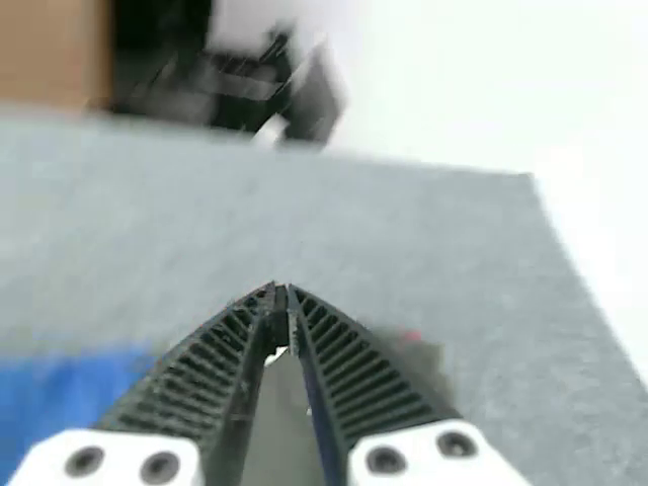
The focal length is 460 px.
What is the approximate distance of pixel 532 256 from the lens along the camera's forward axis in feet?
1.504

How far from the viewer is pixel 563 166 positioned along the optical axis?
0.507m

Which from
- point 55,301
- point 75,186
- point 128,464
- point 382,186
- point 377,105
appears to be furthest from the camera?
point 377,105

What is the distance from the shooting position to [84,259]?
354 mm

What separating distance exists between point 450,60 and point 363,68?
337mm

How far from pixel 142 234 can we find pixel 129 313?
72mm

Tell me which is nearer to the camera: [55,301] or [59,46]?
[55,301]

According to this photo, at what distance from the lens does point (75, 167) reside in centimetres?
40.4

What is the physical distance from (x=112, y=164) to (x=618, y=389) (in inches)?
18.90

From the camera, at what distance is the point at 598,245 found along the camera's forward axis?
0.463 meters

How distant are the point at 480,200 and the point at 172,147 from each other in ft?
1.052

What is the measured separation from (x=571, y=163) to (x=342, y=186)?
25.1 cm

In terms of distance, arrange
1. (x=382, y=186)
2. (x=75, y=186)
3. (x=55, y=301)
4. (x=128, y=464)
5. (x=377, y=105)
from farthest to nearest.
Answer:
(x=377, y=105)
(x=382, y=186)
(x=75, y=186)
(x=55, y=301)
(x=128, y=464)

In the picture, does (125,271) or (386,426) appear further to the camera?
(125,271)

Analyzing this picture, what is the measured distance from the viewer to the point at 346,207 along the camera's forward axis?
44.6cm

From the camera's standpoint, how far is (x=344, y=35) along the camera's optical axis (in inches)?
44.00

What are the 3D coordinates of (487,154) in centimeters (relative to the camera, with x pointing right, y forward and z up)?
(23.0, 62.7, 11.1)

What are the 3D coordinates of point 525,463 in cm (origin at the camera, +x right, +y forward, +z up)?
(15.0, 33.3, -16.4)

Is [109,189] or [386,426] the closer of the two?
[386,426]

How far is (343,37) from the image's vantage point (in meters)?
1.125

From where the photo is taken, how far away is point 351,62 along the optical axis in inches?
42.48

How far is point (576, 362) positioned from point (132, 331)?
0.363 metres

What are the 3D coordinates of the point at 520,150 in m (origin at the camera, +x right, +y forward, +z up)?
(0.250, 0.568, 0.106)
